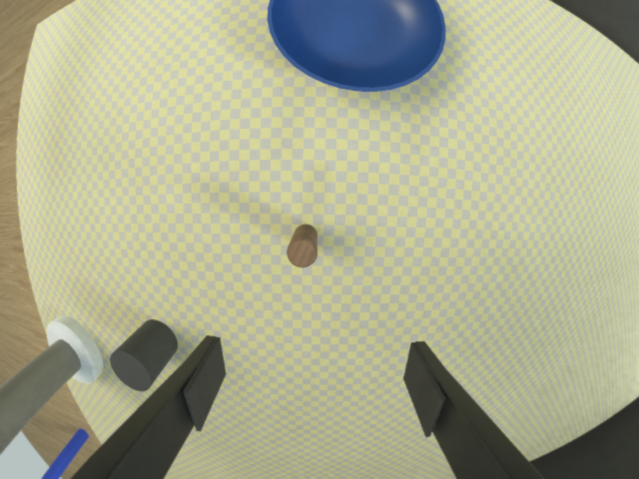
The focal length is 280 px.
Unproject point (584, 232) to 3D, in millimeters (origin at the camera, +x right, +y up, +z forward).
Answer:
(293, 8, 213)

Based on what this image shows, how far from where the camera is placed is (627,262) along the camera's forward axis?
0.223 m

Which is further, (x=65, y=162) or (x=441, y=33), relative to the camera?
(x=65, y=162)

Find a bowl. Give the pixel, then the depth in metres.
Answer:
(359,40), 0.176 metres

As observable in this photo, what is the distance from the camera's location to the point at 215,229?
0.694ft

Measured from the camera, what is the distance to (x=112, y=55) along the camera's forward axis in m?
0.174

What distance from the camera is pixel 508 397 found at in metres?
0.260

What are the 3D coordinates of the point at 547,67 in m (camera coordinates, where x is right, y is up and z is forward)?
(0.226, 0.171, 0.176)

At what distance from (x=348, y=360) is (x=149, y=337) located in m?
0.180

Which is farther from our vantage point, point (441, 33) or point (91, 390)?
point (91, 390)

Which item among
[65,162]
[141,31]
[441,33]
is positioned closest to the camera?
[441,33]

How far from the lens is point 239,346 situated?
235mm

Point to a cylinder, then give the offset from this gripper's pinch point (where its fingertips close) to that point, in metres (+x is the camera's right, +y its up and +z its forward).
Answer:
(303, 246), offset (-0.008, 0.049, 0.049)

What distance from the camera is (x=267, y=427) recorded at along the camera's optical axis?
0.261m

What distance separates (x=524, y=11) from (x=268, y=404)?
487 millimetres

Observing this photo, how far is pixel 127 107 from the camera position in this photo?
187 millimetres

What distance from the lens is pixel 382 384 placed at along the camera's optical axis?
246 mm

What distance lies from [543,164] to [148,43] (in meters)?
0.377

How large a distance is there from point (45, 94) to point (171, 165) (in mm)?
215
